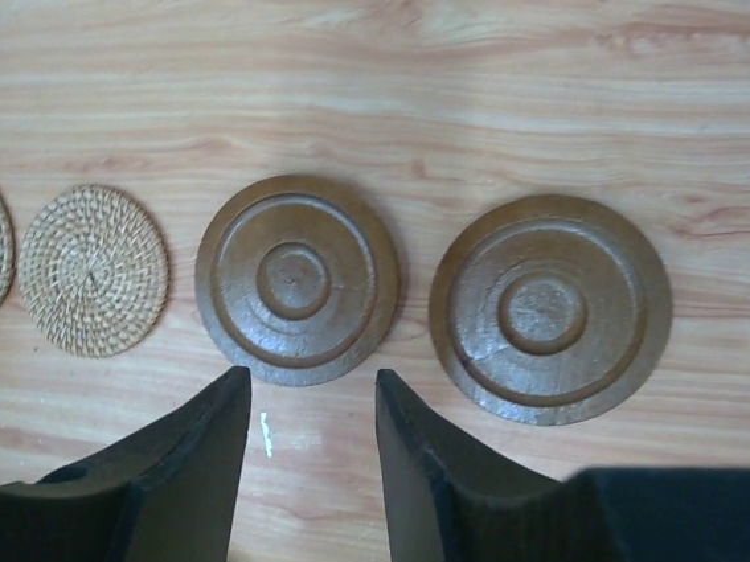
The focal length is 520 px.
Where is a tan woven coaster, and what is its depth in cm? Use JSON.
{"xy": [94, 270], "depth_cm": 29.8}
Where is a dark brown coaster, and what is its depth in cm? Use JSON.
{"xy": [550, 303], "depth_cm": 24.3}
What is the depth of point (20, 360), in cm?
32.3
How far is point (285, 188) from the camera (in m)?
0.262
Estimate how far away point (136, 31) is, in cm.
28.2
